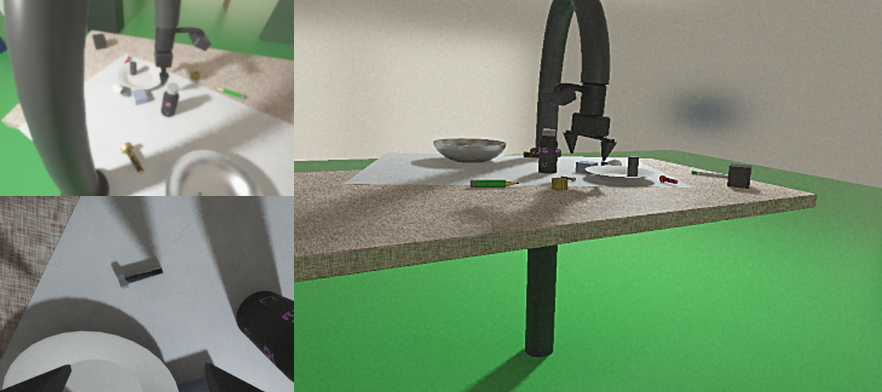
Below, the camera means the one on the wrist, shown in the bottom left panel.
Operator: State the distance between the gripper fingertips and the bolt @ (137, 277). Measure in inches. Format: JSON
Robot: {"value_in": 2.6}
